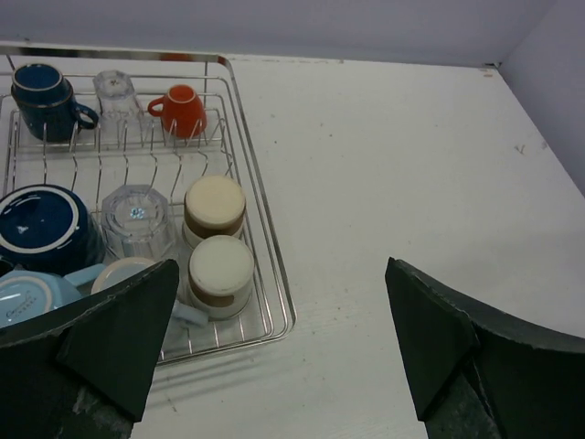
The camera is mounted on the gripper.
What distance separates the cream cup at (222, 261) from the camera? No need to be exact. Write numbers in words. Three hundred sixty-three millimetres
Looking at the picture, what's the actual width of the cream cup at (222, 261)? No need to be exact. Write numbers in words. Sixty-four millimetres
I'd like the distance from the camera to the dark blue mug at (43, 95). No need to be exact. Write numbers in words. Four hundred fifteen millimetres
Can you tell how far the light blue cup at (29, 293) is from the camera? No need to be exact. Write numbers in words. Two hundred eighty millimetres
